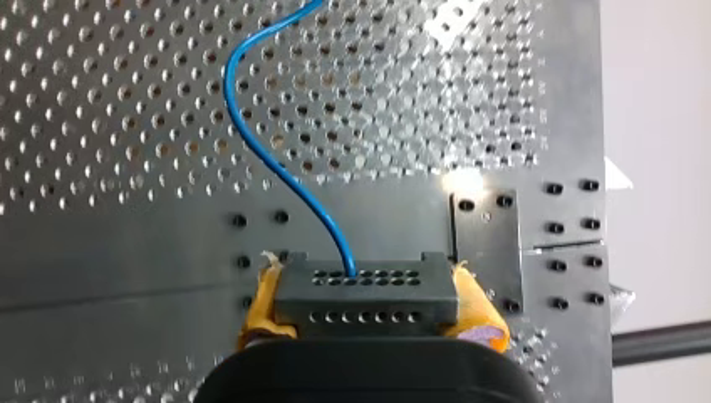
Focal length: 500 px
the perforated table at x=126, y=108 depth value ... 35.2 cm
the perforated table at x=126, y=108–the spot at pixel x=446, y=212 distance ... 24.2 cm
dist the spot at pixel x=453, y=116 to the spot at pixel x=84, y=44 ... 26.3 cm
